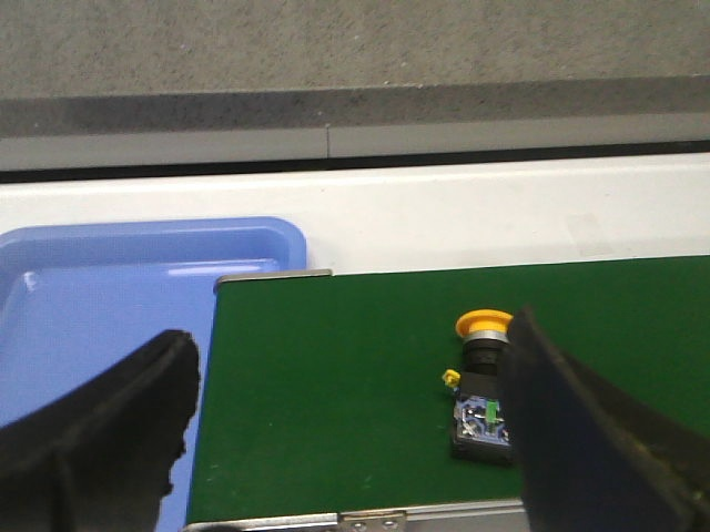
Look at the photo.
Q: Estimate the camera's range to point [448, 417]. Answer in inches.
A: 11.9 in
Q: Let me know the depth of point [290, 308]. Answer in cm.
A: 35.2 cm
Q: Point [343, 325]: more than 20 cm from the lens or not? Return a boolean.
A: true
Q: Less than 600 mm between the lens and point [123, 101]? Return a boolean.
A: true
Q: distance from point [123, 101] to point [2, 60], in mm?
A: 135 mm
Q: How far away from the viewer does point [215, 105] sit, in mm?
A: 474 mm
